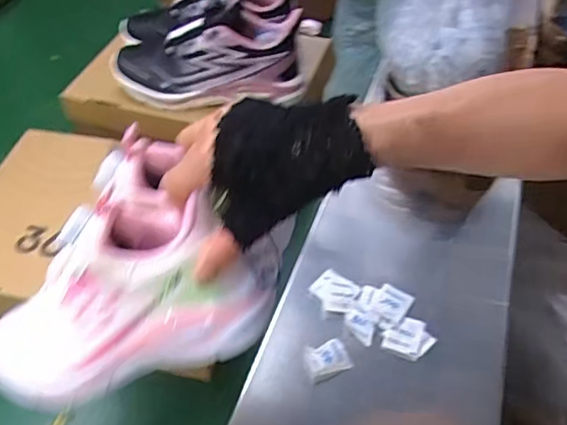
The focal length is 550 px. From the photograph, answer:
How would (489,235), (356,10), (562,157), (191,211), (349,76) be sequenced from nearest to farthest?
1. (191,211)
2. (562,157)
3. (489,235)
4. (349,76)
5. (356,10)

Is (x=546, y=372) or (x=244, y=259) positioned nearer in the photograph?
(x=244, y=259)

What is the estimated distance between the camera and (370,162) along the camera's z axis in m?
0.32

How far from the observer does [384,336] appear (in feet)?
1.91

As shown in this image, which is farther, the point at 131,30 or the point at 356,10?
the point at 356,10

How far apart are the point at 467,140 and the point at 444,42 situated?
14.36 inches

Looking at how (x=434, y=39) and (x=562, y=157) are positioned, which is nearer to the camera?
(x=562, y=157)

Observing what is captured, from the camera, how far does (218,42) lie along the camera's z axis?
64.1 centimetres

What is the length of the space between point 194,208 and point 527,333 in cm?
61.4

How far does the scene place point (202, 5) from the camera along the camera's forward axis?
705 mm

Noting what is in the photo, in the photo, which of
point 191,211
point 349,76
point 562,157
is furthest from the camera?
point 349,76

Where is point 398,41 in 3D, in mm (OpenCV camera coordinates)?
(137, -208, 679)

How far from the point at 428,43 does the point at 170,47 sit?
1.016 feet

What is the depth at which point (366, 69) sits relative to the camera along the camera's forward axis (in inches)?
38.78

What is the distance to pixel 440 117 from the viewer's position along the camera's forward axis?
33.9 cm

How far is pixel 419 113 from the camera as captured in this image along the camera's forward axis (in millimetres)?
337

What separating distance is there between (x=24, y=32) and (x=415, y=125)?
109.1 centimetres

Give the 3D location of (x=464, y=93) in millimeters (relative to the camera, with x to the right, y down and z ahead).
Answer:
(111, -74, 351)

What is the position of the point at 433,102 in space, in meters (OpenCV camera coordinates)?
(0.091, -0.068, 0.345)

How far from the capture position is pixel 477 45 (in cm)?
66.8

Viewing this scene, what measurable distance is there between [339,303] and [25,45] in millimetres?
966

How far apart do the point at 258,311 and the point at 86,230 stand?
0.410ft

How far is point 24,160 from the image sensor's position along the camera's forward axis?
2.052ft
